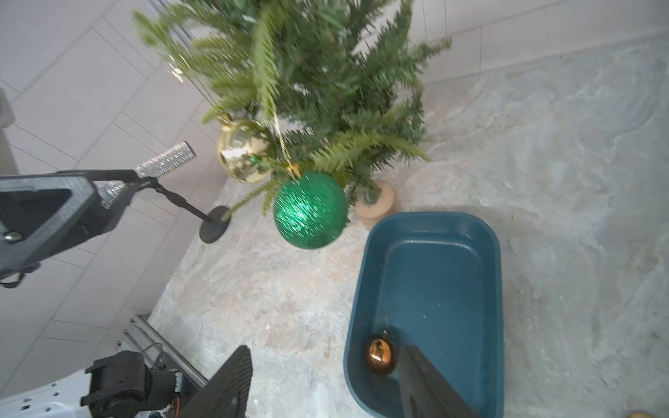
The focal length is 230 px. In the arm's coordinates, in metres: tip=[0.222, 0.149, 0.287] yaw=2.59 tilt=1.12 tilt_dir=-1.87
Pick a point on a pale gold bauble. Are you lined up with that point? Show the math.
Pale gold bauble: at (242, 142)
Spot straight below the gripper: (427, 380)
Error right in the image: about -0.083 m
Error up in the image: about 0.164 m
Image right, in the arm's axes = (cos(yaw), sin(yaw)) = (cos(2.59), sin(2.59)) = (-0.852, 0.524)
Image up, in the arm's axes = (-sin(yaw), cos(yaw)) = (-0.524, -0.852)
Move = error right * image right + error up * image up = -0.083 * (-0.852, 0.524) + 0.164 * (-0.524, -0.852) = (-0.015, -0.183) m
Target = tip + move = (0.222, 0.149) + (-0.015, -0.183) = (0.207, -0.034) m
Length of the move = sqrt((-0.015)^2 + (-0.183)^2) = 0.184 m
Lined up (within 0.02 m)? 0.184 >= 0.02, so no
